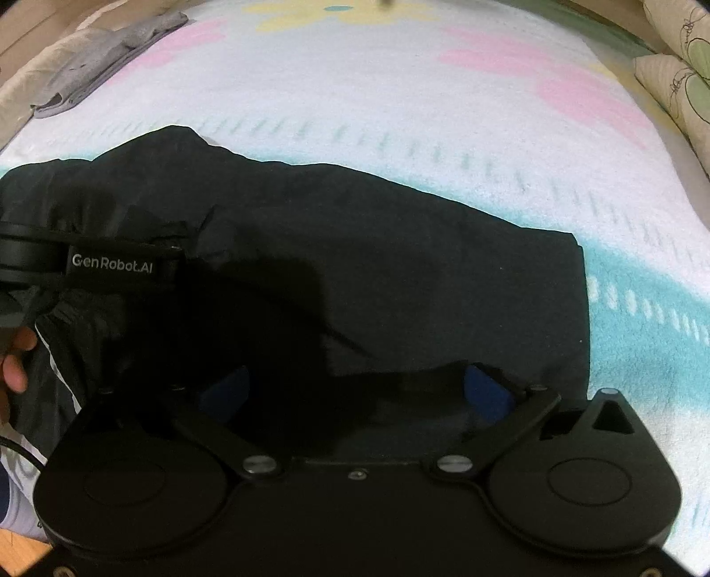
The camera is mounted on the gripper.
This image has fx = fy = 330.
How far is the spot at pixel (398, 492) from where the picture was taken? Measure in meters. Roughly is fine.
I'd say 0.05 m.
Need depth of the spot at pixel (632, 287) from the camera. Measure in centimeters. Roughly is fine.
Depth: 17 cm.
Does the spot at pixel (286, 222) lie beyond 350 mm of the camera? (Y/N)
N
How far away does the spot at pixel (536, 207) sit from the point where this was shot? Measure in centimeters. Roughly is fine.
It's roughly 20 cm from the lens.
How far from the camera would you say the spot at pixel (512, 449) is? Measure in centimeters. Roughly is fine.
Maybe 6 cm.
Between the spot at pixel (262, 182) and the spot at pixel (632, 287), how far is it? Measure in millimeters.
That's roughly 249 mm.
